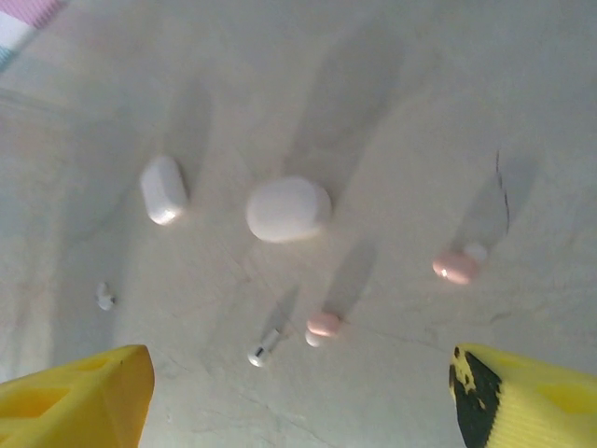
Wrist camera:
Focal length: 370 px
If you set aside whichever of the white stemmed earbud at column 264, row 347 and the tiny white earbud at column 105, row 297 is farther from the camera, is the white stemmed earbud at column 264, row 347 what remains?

yes

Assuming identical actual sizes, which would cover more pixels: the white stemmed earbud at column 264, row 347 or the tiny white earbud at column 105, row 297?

the white stemmed earbud

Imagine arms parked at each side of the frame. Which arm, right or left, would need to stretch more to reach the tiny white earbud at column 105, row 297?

right

